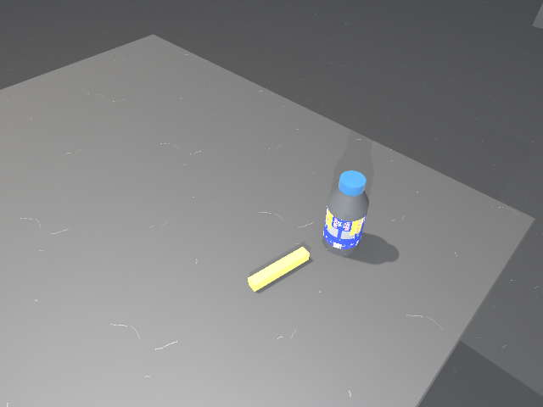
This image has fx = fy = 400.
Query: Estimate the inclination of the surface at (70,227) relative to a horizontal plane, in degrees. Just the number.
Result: 0
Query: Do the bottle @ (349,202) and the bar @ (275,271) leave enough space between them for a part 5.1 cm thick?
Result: no
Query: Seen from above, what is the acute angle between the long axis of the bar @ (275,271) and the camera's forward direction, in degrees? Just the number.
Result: 55
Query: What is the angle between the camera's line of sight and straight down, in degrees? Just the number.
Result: 45
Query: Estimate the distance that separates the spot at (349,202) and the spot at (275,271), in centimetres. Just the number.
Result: 12.5
